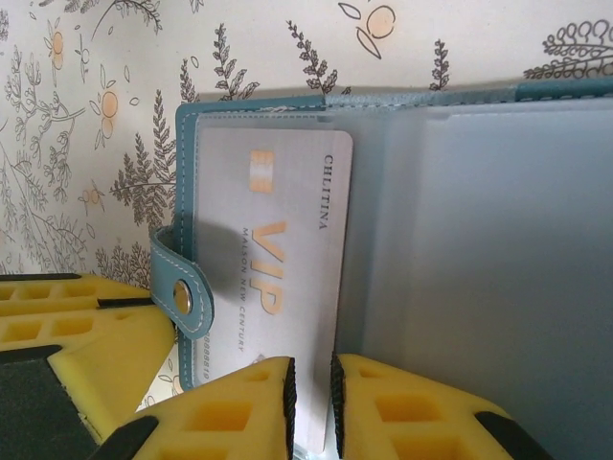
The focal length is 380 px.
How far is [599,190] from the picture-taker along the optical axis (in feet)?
0.217

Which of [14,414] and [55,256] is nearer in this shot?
[14,414]

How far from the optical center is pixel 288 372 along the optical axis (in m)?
0.084

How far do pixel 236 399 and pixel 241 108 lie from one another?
0.077 metres

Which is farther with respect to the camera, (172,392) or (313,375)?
(172,392)

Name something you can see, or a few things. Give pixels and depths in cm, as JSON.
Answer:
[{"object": "pale VIP card", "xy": [273, 259], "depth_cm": 10.3}]

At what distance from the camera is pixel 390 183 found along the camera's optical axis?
0.086m

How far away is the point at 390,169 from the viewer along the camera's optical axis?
0.086 m

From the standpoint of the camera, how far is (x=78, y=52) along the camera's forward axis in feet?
0.562

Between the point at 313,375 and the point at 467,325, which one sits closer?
the point at 467,325

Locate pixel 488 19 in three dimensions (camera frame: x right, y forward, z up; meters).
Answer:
(0.036, 0.075, 0.042)

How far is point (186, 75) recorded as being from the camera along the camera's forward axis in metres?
0.129

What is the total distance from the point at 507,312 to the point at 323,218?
0.149ft

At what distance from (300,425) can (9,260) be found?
0.252 metres

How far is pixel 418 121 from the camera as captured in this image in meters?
0.082

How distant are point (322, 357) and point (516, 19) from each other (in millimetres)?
87

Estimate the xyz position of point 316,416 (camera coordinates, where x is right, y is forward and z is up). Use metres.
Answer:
(0.002, 0.101, -0.051)

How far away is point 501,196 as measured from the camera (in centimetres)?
7.4
